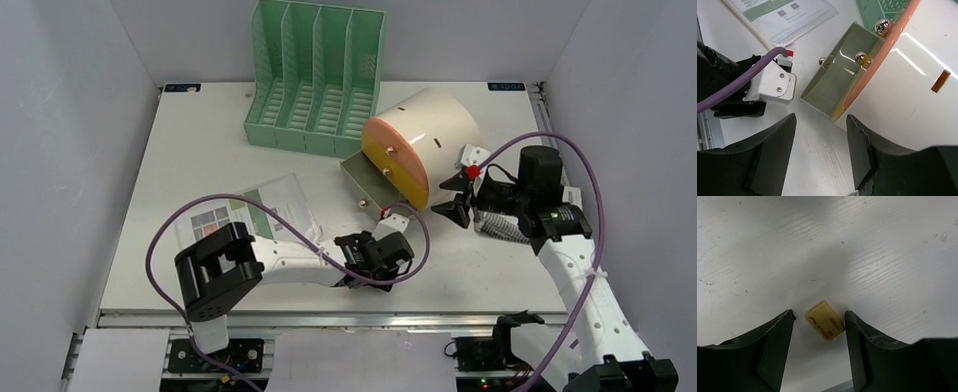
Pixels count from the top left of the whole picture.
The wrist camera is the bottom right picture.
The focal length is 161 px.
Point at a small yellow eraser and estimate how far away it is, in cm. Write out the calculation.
Location: (824, 320)
Endpoints: (813, 306), (838, 335)
Size in pixels = sqrt((838 - 813)**2 + (335 - 306)**2) = 38 px
Real size ~ 3.5 cm
Depth = focal length * real size / size in pixels = 161 * 3.5 / 38 = 14.8 cm
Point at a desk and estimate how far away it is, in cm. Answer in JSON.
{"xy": [880, 257], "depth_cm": 13.8}
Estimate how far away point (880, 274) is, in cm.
14.2
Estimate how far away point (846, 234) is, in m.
0.132
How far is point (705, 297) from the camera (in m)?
0.144
